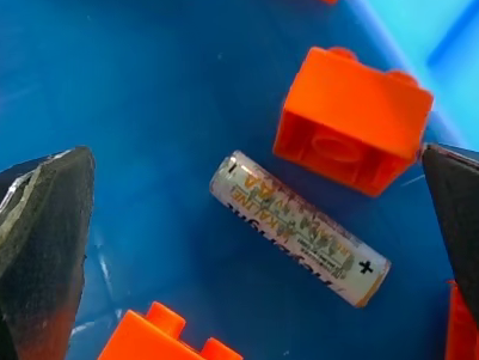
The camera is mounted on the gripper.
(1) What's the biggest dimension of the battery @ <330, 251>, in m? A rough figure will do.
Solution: 0.05 m
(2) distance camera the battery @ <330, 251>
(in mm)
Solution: 110 mm
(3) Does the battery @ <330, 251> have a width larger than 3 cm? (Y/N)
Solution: N
